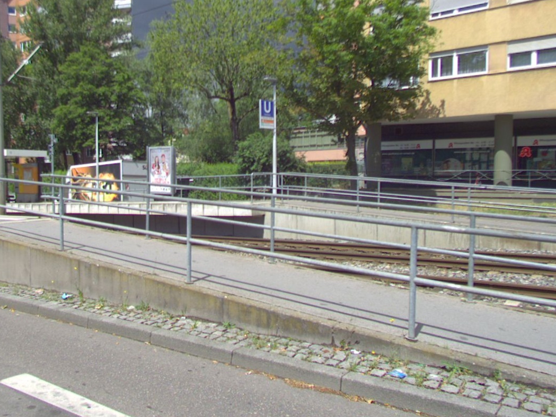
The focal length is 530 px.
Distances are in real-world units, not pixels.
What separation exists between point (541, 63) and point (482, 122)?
17.0 ft

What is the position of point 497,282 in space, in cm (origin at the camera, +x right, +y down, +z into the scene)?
(309, 102, 840)

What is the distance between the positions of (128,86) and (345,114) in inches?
1142

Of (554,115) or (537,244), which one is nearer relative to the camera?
(537,244)

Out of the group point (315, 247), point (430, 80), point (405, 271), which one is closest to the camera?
point (405, 271)

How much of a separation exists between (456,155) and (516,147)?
284 centimetres

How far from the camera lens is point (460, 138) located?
29286 millimetres

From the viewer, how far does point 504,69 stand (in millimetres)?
24801

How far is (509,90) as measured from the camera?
972 inches

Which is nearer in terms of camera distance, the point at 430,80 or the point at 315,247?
the point at 315,247

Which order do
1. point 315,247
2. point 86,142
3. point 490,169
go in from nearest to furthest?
1. point 315,247
2. point 490,169
3. point 86,142

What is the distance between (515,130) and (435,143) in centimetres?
365

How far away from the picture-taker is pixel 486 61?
25.2m

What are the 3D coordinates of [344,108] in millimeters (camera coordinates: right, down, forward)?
(2782, -4225, 23705)

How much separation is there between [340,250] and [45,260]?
833cm

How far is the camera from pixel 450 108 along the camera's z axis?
26030mm

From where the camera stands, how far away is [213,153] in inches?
2021

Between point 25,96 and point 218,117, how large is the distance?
63.5ft

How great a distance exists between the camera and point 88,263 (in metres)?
6.39

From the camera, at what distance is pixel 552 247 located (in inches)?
497

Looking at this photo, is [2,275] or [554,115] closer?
[2,275]

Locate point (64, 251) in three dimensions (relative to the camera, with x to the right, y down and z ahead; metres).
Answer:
(-2.90, 0.59, 6.88)

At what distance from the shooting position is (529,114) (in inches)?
1041
